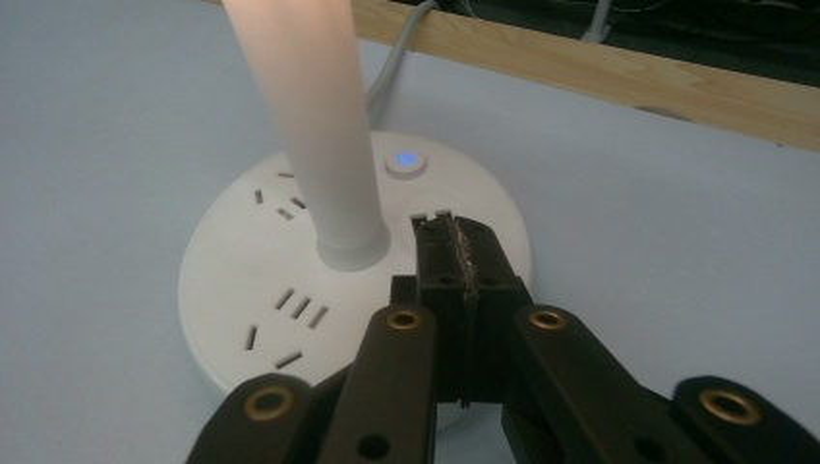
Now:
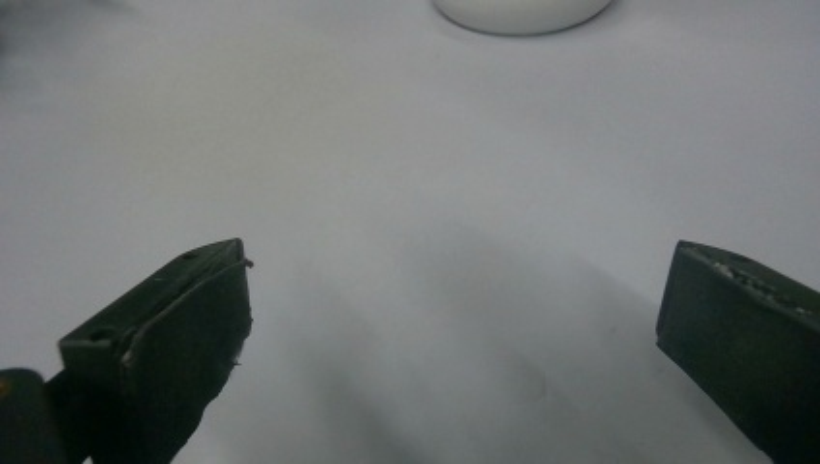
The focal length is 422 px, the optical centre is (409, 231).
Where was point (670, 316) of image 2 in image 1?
on the gripper
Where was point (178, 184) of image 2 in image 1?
out of view
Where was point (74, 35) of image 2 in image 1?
out of view
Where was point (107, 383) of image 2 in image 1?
on the gripper
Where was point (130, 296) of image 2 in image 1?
on the gripper
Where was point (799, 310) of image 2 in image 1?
on the gripper
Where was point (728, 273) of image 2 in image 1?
on the gripper
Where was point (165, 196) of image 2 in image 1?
out of view
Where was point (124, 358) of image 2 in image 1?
on the gripper
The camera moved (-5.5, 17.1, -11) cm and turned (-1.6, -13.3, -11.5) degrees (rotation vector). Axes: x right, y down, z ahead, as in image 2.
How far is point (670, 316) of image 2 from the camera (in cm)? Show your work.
In image 1: it moves with the camera, so can't triangulate
Depth by eye: about 8.6 cm
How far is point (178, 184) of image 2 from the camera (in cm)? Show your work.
In image 1: out of view, so can't triangulate
Depth by eye: about 19.2 cm
